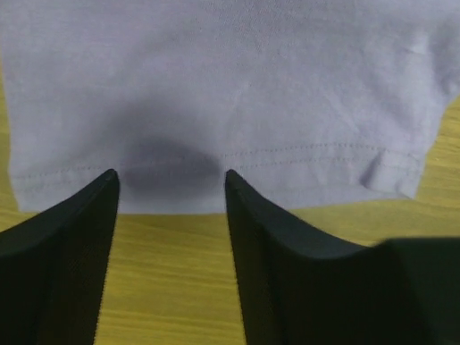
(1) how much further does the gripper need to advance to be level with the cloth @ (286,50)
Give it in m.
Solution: 0.038 m more.
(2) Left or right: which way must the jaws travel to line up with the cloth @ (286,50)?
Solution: Right!
